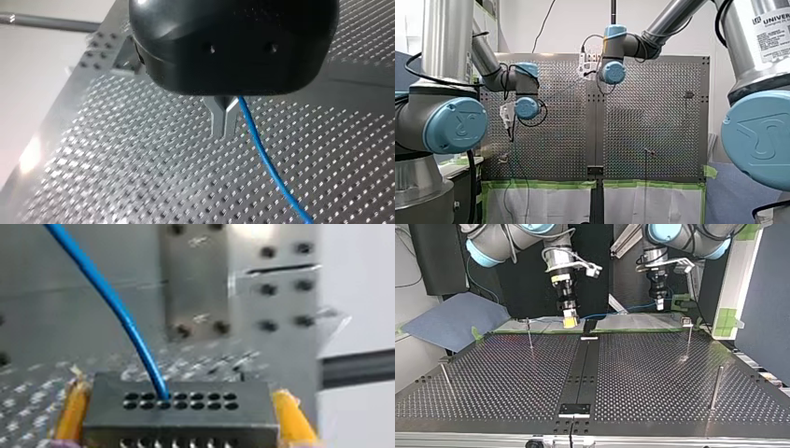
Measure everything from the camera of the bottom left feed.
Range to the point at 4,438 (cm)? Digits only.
42.2
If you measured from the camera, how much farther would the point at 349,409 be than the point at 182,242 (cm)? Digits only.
10.1
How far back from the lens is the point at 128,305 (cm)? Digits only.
41.4
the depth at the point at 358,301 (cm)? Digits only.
48.6
